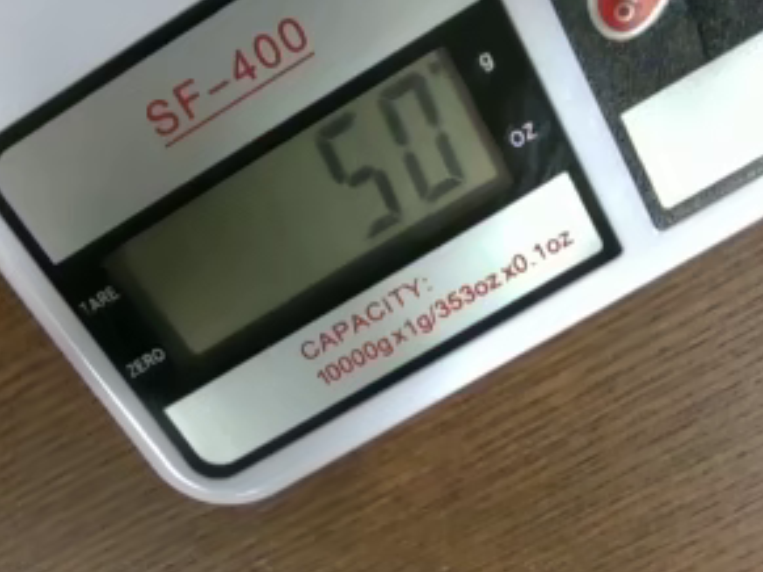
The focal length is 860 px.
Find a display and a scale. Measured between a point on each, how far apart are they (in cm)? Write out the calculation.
Display: pixel (394, 163), depth: about 11.2 cm
Scale: pixel (323, 129), depth: about 10.9 cm
Gap in the image plane: about 1.0 cm
Depth gap = 11.2 - 10.9 = 0.3 cm
Straight-line distance = sqrt(gap in the image plane^2 + depth gap^2) = sqrt(1.0^2 + 0.3^2) = 1.0 cm
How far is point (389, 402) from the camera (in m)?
0.123
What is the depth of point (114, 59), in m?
0.105
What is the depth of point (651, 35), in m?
0.109
